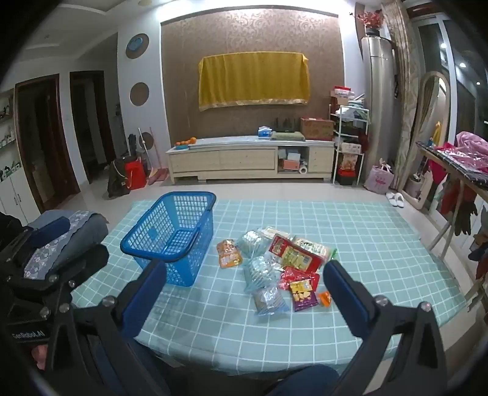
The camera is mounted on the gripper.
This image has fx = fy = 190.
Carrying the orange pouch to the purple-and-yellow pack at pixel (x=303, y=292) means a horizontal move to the right in the frame.
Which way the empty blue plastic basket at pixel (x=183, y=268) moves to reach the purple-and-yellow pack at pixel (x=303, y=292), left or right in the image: right.
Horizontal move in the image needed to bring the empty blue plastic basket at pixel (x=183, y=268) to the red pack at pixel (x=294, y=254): right.
